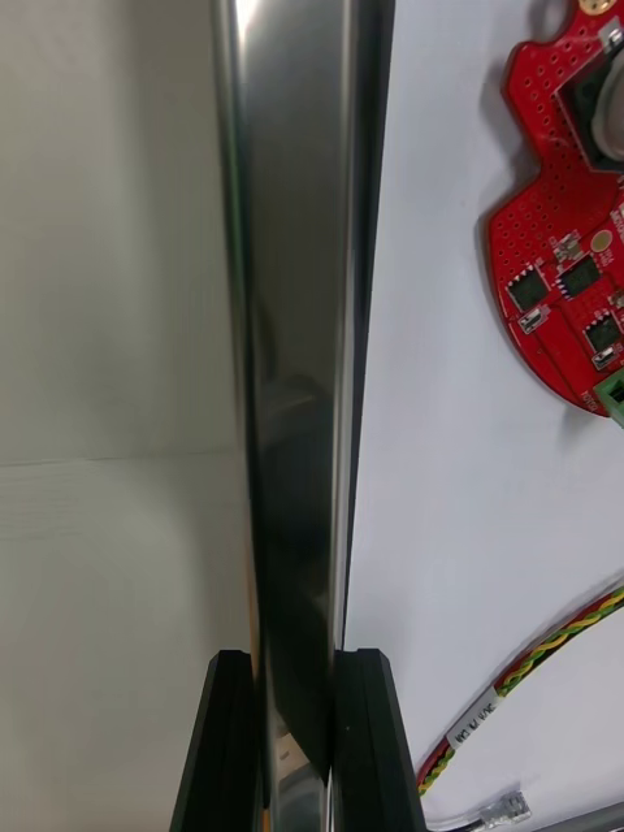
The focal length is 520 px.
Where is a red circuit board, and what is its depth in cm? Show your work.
Location: (558, 286)
Edges: (553, 38), (553, 391)
Size in pixels = 391 - 38 = 353 px
Real size ≈ 6.6 cm
Distance = focal length · real size / size in pixels = 520 · 6.6 / 353 = 9.7 cm
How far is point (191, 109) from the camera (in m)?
0.077
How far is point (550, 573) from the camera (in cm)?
14.6
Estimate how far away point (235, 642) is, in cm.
13.5
